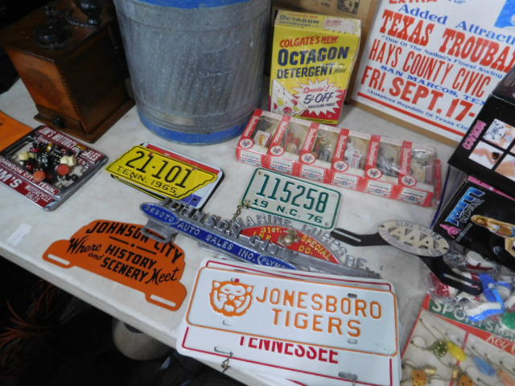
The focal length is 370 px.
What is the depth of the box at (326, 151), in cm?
75.1
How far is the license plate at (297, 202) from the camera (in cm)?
70.1
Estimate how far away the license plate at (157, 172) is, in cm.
72.5
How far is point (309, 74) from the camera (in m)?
0.75
